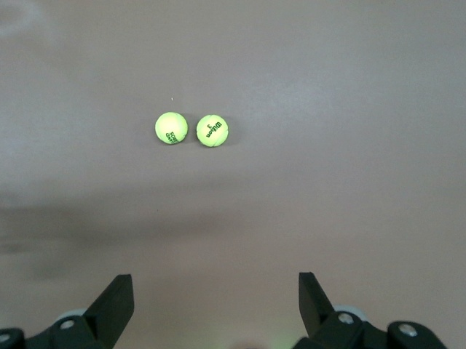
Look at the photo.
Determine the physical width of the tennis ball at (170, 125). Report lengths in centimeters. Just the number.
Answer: 6.8
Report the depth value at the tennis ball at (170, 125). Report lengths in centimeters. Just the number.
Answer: 58.2
